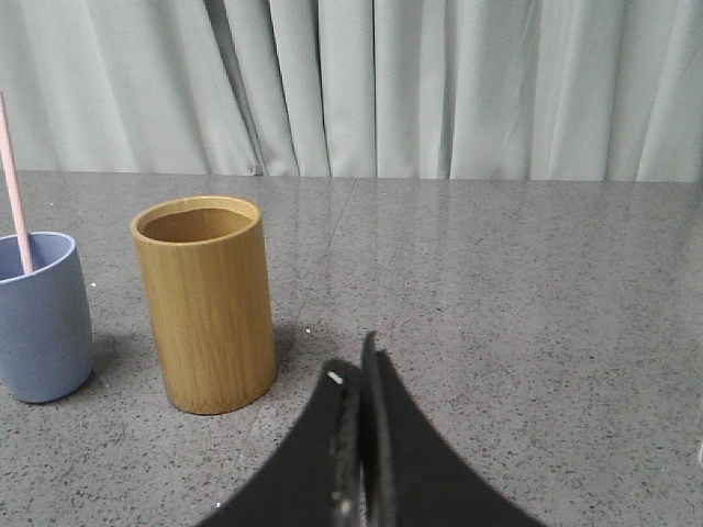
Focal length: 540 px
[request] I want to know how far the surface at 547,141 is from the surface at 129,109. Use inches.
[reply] 24.3 inches
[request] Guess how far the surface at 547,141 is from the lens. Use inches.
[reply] 30.0 inches
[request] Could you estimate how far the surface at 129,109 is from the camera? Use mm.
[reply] 827 millimetres
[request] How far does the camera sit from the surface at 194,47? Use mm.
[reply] 782 millimetres
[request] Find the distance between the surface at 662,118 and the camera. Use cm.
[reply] 71.9 centimetres
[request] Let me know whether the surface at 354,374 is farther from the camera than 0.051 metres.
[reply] yes
